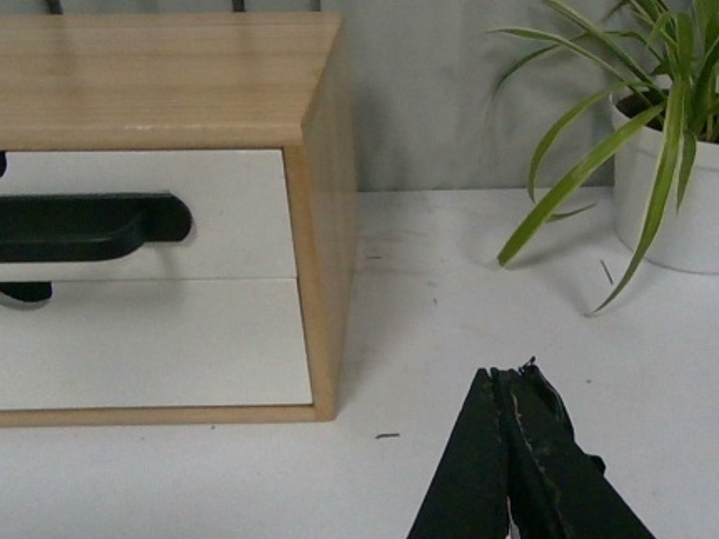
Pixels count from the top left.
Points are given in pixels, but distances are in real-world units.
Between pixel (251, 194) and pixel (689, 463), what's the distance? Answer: ~31.2 centimeters.
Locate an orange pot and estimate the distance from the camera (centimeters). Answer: I don't see the orange pot anywhere in the frame.
